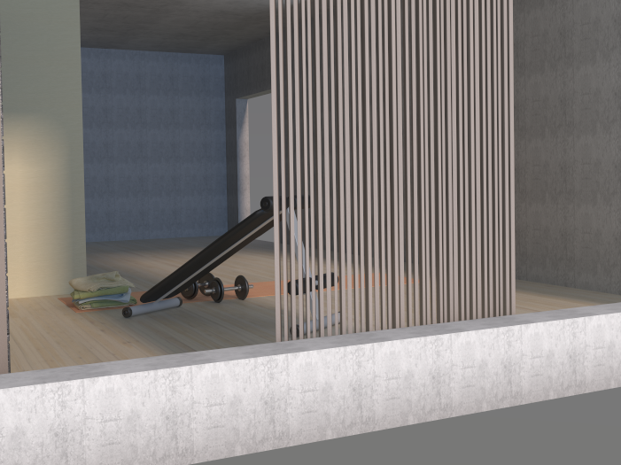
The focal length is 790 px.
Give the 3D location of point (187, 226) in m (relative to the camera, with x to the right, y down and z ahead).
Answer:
(-1.86, -0.09, 11.82)

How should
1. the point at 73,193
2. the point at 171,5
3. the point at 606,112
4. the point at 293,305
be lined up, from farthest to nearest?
the point at 171,5, the point at 73,193, the point at 606,112, the point at 293,305

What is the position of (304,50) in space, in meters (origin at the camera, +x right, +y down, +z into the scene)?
(-0.02, -0.66, 2.81)

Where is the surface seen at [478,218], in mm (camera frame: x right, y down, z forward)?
(683, -58, 3213)

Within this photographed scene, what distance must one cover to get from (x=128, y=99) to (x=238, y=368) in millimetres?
9394

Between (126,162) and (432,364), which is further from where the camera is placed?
(126,162)

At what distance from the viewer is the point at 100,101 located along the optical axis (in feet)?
36.5

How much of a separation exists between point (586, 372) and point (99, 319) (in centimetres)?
289

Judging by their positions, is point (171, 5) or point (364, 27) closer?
point (364, 27)

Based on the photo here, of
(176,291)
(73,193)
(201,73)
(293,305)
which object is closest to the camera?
(293,305)

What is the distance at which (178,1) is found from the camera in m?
8.28

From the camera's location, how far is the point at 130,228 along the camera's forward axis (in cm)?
1142

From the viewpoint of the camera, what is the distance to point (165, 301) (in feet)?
16.8

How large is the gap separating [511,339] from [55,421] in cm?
170

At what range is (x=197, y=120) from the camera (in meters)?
11.8

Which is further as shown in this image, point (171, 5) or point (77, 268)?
point (171, 5)

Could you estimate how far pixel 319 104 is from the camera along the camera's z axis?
9.35 ft

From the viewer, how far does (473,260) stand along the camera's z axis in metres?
3.21

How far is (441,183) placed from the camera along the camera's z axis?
316 cm

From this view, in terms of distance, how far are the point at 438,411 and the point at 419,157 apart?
0.97 m

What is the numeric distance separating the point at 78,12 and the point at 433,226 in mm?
3894

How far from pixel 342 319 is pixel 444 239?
54cm

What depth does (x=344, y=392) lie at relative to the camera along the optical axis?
272 cm
